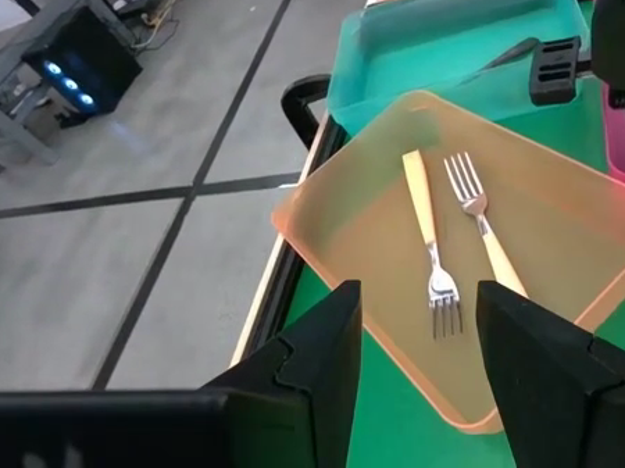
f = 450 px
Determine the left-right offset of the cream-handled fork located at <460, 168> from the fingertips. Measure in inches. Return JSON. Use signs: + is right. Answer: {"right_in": 2.7}
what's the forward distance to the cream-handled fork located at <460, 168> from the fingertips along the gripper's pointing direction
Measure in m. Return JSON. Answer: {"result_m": 0.323}
